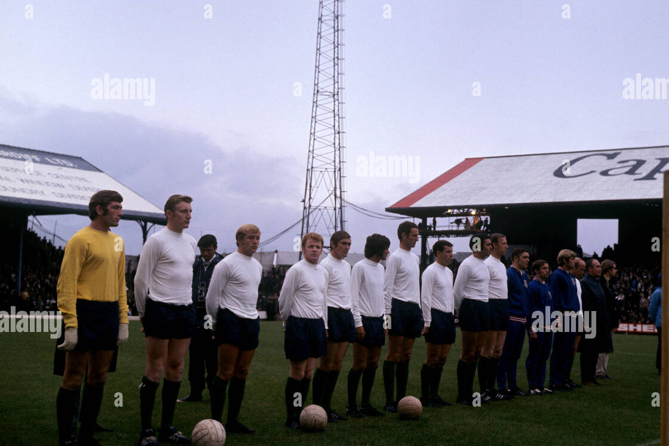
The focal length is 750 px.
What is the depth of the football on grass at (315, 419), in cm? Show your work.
Edge pixels: (299, 418), (327, 418)
Physical size ≈ 30.1 cm
Size in the image = 327 - 299 = 28 px
Distance = focal length · physical size / size in the image = 750 · 30.1 / 28 = 806.2 cm
